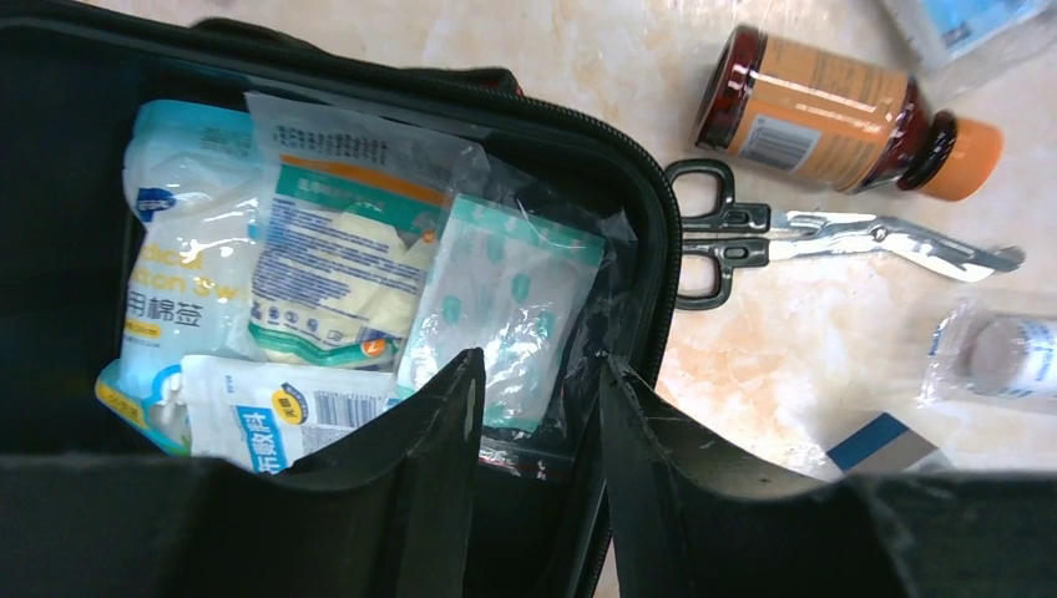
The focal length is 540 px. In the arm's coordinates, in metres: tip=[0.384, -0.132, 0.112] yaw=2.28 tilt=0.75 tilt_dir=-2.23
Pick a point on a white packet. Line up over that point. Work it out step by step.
White packet: pixel (269, 410)
Spot straight below the gripper: (573, 319)
Gap right in the image: about -0.132 m
Gap up in the image: about -0.042 m
Image right, in the arm's axes = (cos(yaw), sin(yaw)) = (cos(2.28), sin(2.28)) = (-0.651, 0.759)
Image up, in the arm's axes = (-sin(yaw), cos(yaw)) = (-0.759, -0.651)
Move = gap right * image right + gap up * image up = -0.132 * (-0.651, 0.759) + (-0.042) * (-0.759, -0.651) = (0.118, -0.073) m
Goal = tip + move = (0.384, -0.132) + (0.118, -0.073) = (0.502, -0.205) m
Distance to move = sqrt(0.118^2 + (-0.073)^2) = 0.139 m
Lined up already (within 0.02 m)? 0.139 >= 0.02, so no
